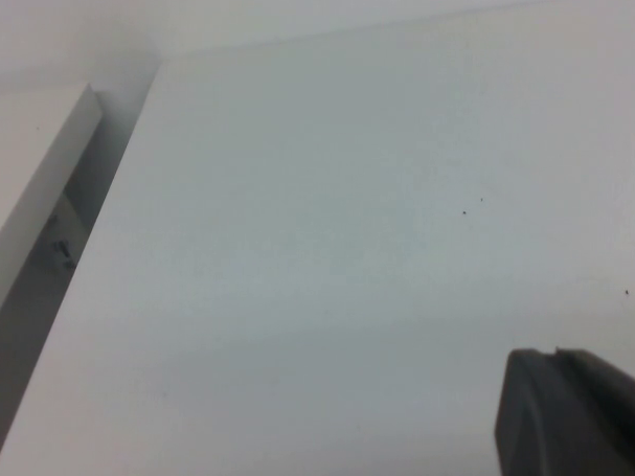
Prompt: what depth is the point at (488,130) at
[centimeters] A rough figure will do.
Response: 42 cm.

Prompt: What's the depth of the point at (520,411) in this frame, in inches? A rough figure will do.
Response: 4 in.

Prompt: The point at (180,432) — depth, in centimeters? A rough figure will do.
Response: 29 cm.

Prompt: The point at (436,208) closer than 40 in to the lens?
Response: Yes.

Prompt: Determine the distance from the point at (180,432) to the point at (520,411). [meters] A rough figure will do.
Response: 0.21 m.

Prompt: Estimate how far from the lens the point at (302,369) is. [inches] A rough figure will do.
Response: 12 in.

